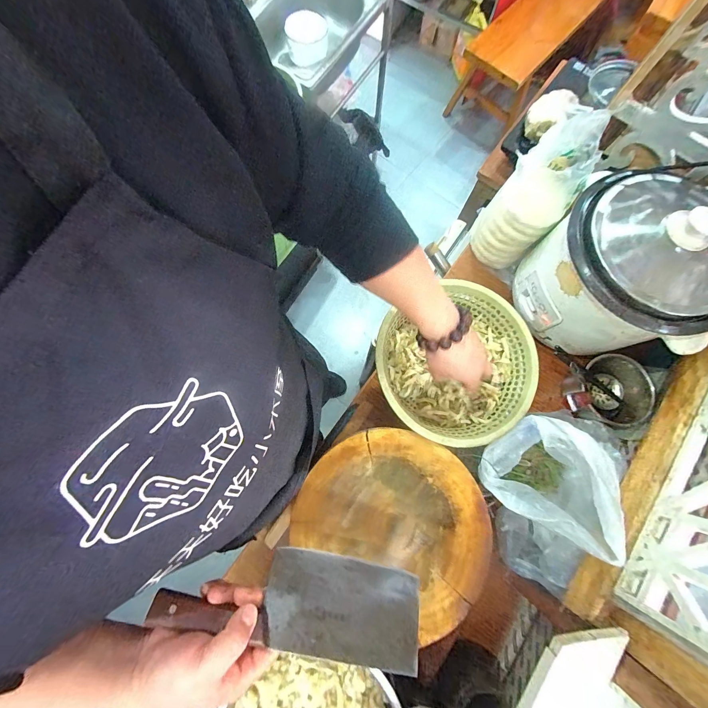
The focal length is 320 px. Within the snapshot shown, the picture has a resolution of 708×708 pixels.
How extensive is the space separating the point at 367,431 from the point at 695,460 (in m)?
0.47

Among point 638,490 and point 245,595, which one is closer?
point 245,595

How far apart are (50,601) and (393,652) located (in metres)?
0.33

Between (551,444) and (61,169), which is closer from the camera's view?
(61,169)

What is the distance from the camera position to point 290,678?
1.407ft

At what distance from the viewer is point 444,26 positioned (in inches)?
67.81

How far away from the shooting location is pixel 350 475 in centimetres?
49.4

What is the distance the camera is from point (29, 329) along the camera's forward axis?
0.12m

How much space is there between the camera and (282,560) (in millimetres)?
371

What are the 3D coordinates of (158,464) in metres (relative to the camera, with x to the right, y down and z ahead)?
(-0.121, 0.068, 0.195)

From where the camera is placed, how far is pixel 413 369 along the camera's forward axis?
590mm

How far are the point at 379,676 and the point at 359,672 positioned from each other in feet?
0.13

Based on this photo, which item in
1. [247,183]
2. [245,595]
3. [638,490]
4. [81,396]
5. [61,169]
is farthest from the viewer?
[638,490]

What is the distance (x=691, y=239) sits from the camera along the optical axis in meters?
0.44

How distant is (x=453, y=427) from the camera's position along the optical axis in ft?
1.82

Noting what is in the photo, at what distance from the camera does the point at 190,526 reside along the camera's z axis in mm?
229

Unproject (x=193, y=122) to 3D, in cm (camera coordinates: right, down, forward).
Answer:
(-8.0, -11.6, 15.9)

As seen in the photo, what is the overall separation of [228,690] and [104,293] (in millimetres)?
369

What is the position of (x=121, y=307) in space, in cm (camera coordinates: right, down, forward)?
(-10.9, -2.2, 14.9)

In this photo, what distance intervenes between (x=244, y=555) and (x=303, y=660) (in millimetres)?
185

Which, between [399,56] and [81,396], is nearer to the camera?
[81,396]

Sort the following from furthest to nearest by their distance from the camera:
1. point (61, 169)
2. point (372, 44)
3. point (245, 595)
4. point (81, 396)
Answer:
point (372, 44) → point (245, 595) → point (81, 396) → point (61, 169)

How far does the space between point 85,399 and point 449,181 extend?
1943mm
